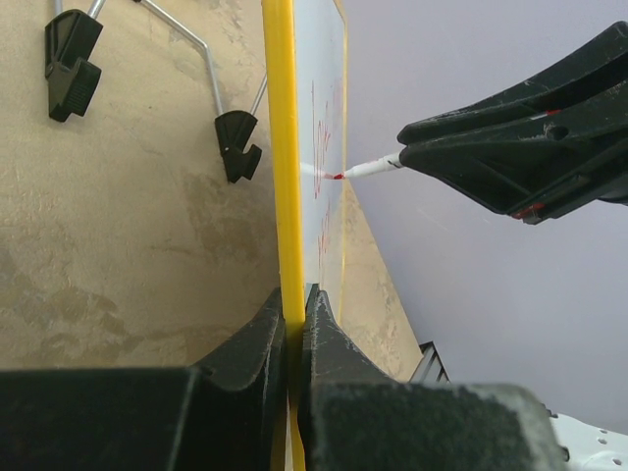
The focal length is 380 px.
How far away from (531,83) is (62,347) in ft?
0.91

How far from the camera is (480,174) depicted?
226 millimetres

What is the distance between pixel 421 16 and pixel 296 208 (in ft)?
2.11

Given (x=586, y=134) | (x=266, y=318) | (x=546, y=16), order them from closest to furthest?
(x=266, y=318) → (x=586, y=134) → (x=546, y=16)

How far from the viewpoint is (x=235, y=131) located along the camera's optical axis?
1.166 ft

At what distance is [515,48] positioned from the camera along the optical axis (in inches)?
22.13

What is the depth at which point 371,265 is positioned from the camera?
0.57m

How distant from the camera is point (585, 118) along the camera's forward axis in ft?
0.60

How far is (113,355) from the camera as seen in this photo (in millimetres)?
202

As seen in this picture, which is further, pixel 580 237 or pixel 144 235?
pixel 580 237

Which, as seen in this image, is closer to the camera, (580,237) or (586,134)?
(586,134)

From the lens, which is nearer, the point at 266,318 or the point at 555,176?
the point at 266,318

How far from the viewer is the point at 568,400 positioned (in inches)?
22.81

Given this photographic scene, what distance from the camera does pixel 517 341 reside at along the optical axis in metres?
0.60

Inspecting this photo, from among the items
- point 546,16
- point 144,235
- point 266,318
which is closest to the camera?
point 266,318

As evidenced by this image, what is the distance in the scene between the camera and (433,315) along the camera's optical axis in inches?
25.65

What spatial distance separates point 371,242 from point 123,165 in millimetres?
422

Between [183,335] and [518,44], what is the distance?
1.986 ft

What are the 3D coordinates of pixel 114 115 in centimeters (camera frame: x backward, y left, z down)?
(-26.8, 14.6, -8.7)

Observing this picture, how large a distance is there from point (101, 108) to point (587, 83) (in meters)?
0.29

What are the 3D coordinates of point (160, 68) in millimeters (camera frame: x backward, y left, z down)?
(-334, 141, -150)

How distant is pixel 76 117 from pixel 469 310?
0.59 metres

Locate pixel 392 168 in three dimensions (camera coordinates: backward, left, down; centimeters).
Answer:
(-23.5, -4.4, -4.3)
